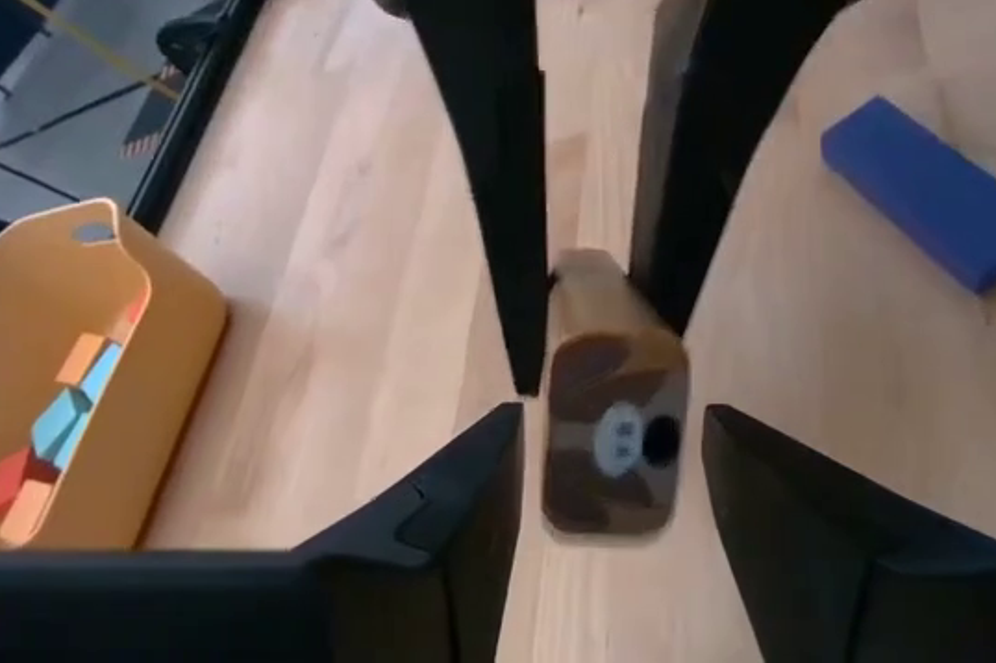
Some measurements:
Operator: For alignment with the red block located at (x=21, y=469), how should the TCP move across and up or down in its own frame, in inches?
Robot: 12 in left, 5 in down
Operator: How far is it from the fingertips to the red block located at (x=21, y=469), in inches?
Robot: 15 in
